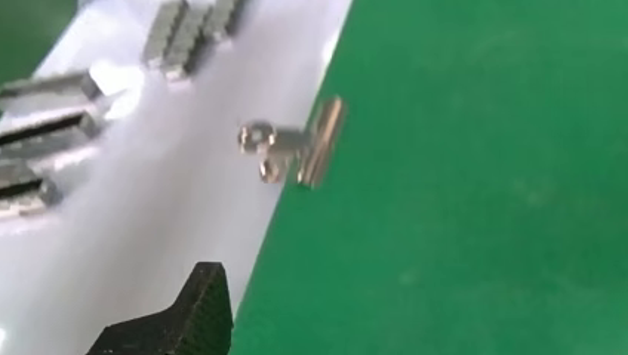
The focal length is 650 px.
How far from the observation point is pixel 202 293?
0.141 metres

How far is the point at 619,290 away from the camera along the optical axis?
0.894 feet

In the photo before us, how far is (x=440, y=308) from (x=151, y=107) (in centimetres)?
47.5

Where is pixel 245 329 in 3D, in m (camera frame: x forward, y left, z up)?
(0.325, 0.034, -0.077)

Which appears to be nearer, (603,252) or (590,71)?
(603,252)

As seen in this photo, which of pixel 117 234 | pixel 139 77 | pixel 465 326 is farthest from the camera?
pixel 139 77

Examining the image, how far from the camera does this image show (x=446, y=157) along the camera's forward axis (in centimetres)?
36.3

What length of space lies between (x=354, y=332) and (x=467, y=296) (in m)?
0.056

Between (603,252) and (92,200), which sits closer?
(603,252)

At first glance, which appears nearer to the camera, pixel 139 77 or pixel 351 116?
pixel 351 116

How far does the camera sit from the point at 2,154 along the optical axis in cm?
69.6

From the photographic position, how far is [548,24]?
16.44 inches

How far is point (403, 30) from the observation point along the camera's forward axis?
0.461 meters

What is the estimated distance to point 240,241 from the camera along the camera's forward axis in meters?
0.523

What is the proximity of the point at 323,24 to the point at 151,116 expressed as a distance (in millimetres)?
201

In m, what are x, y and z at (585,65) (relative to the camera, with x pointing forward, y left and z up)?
(0.380, -0.164, 0.068)

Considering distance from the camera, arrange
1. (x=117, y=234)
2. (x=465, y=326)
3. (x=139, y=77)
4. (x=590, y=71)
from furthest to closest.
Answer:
(x=139, y=77)
(x=117, y=234)
(x=590, y=71)
(x=465, y=326)

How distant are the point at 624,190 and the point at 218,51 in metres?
0.511

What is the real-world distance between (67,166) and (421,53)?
39.9 centimetres

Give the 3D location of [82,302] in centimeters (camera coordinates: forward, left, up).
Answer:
(53.4, 18.5, -10.2)

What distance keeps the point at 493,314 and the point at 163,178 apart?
15.50 inches

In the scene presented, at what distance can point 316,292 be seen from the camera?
1.075 feet

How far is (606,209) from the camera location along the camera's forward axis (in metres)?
0.306
